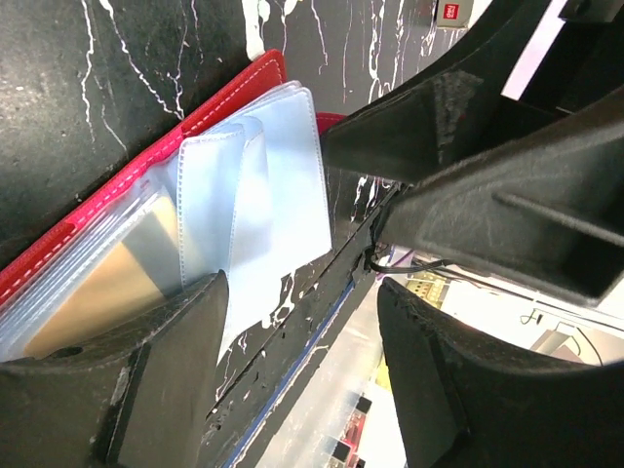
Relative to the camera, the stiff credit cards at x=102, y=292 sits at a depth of 10 cm.
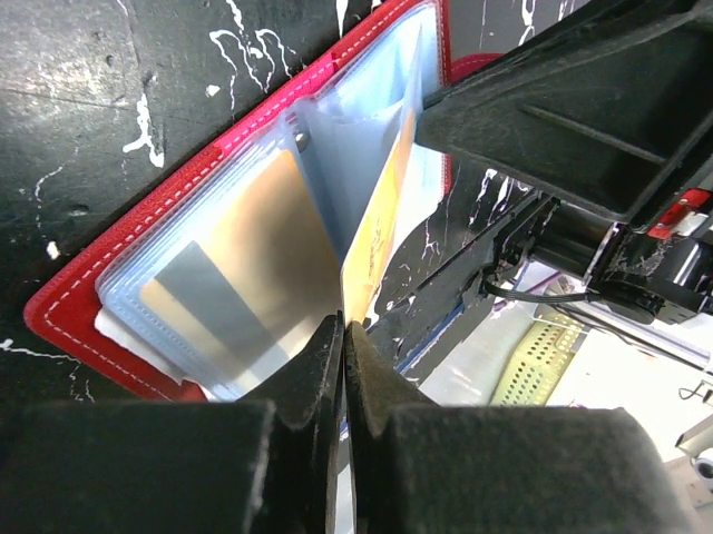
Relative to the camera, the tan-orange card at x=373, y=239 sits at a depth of 14 cm.
